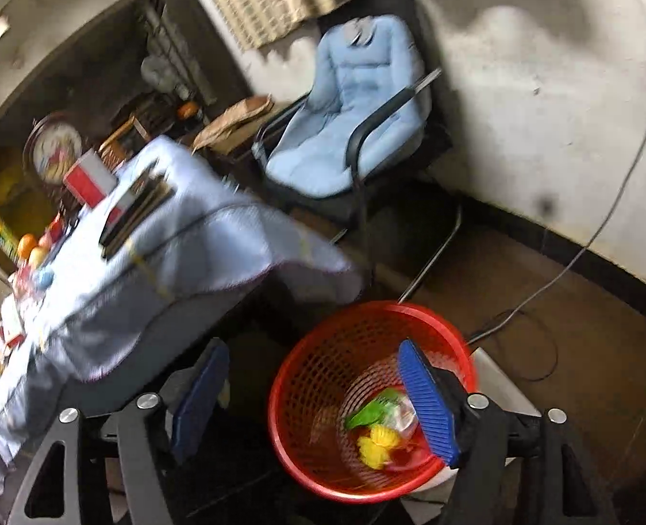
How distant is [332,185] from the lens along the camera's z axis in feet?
2.15

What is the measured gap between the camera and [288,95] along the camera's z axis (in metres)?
1.32

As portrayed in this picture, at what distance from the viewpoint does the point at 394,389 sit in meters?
0.32

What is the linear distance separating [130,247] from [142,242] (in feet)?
0.04

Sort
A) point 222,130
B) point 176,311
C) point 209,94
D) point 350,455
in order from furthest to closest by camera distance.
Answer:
point 209,94 > point 222,130 > point 350,455 > point 176,311

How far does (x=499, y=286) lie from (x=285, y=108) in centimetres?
87.0

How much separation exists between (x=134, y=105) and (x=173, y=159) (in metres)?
4.09

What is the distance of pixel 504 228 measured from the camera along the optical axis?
2.721 ft

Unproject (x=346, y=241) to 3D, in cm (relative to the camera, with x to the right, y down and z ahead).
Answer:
(9.1, -7.9, 113.5)

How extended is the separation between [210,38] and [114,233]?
174.9 centimetres

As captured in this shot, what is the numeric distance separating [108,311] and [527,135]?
828 millimetres

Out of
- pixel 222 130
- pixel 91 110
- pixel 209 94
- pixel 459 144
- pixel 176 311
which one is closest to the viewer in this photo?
pixel 176 311

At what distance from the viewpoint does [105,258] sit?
196mm

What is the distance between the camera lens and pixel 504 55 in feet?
1.40

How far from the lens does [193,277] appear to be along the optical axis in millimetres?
222

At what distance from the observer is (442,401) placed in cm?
7.7

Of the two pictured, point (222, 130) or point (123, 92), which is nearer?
point (222, 130)

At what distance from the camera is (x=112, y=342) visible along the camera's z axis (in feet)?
0.67

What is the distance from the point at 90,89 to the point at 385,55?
4.13 metres

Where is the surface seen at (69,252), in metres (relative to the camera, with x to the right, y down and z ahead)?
(-0.464, -0.019, 0.394)

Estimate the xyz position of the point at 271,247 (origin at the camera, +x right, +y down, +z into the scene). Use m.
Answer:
(-0.038, -0.011, 0.216)

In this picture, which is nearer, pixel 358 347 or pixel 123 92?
pixel 358 347

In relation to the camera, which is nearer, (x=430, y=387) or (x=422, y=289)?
(x=430, y=387)
